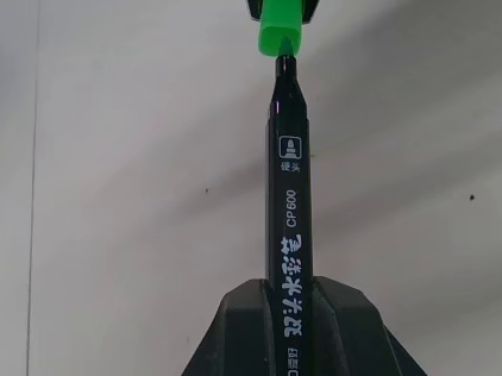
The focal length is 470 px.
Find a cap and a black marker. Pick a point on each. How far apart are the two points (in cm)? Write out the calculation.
Cap: pixel (280, 18), depth ≈ 11.1 cm
Black marker: pixel (288, 232), depth ≈ 9.6 cm
Gap in the image plane ≈ 5.2 cm
Depth gap = 11.1 - 9.6 = 1.5 cm
Total distance = √(gap in the image plane² + depth gap²) = √(5.2² + 1.5²) = 5.4 cm
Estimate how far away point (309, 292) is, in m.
0.092
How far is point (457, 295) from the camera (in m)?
0.149
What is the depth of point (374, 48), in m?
0.200
